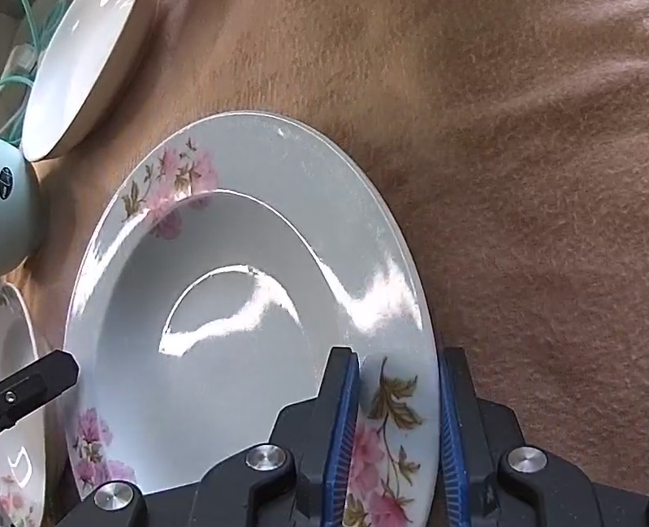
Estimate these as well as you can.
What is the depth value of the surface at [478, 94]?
0.143 m
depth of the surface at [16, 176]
0.310 m
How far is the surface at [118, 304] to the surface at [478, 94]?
0.181 m
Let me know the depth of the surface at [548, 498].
0.068 m
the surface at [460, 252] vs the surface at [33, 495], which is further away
The surface at [33, 495]
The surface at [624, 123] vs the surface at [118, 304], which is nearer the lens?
The surface at [624, 123]
